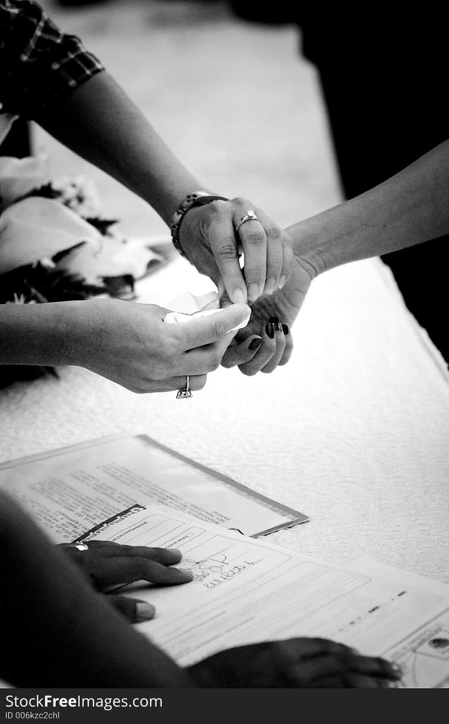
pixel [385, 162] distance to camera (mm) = 1295
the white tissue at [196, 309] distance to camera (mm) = 1041
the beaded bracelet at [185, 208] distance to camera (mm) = 1140
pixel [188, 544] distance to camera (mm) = 895
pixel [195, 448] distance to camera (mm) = 1071
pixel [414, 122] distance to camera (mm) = 1226
